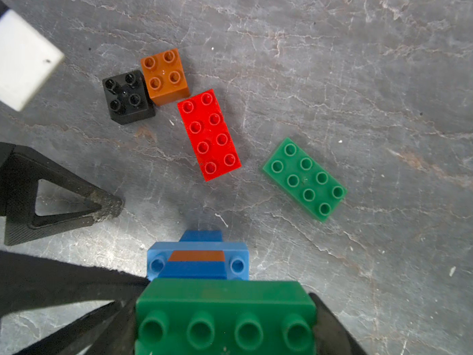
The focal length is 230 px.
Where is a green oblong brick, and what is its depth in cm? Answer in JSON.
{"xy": [222, 295], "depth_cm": 8.4}
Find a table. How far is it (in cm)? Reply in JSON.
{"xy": [398, 79], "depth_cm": 20.4}
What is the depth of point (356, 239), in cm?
20.0
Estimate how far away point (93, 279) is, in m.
0.10
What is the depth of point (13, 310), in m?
0.07
